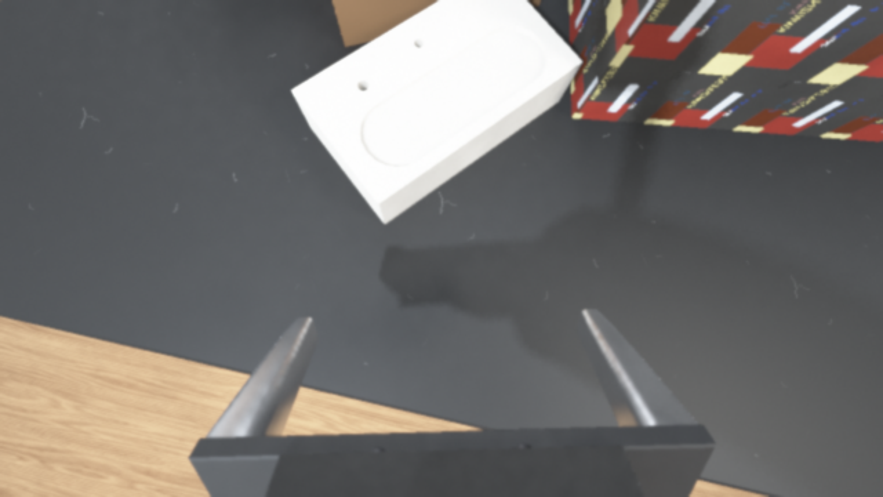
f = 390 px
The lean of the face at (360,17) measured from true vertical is 0 degrees.
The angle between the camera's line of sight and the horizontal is 77 degrees.
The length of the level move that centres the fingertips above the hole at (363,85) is 4.6 in.
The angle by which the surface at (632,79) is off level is 90 degrees.
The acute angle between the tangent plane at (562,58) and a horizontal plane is 0 degrees.
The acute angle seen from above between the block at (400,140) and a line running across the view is 38 degrees.
